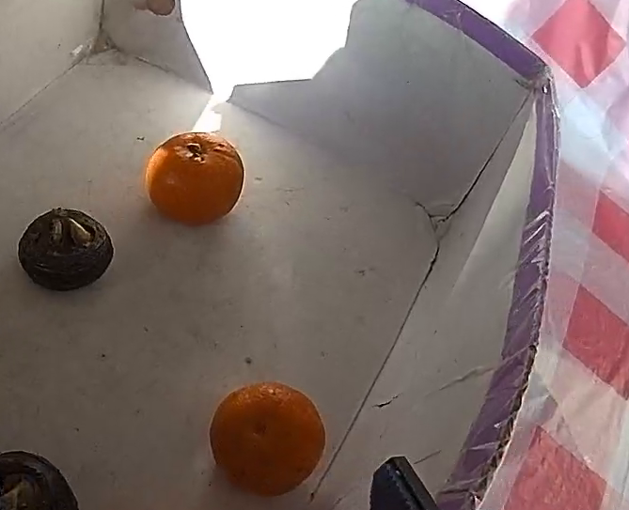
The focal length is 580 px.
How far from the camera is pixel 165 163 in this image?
10.06 inches

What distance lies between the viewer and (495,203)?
0.241 m

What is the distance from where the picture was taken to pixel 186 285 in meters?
0.257

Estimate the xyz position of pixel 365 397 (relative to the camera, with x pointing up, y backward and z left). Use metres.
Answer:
(-0.062, -0.249, -0.023)

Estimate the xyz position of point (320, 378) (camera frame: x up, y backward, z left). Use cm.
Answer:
(-5.3, -24.9, -0.3)

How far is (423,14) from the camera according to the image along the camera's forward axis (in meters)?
0.257

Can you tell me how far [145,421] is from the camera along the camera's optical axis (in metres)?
0.215

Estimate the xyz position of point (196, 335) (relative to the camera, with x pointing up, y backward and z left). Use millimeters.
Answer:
(-35, -244, 50)

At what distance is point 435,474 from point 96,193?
8.42 inches

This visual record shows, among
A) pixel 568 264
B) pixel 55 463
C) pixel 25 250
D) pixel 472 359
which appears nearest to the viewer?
pixel 472 359

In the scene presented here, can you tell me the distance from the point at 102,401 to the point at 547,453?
8.38 inches

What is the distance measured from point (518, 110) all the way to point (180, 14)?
19.1 cm

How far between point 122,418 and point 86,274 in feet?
0.204

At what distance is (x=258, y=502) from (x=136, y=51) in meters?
0.270

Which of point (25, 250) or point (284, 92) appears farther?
point (284, 92)

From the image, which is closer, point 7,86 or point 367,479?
point 367,479

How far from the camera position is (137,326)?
0.238 meters

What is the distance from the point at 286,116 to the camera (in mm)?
327

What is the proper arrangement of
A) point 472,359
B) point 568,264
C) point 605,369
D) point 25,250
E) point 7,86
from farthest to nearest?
point 568,264 → point 605,369 → point 7,86 → point 25,250 → point 472,359

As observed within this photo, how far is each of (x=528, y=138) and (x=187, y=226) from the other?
0.534 feet

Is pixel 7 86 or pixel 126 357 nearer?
pixel 126 357

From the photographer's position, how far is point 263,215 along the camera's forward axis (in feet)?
0.959

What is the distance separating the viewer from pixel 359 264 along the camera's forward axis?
291 millimetres
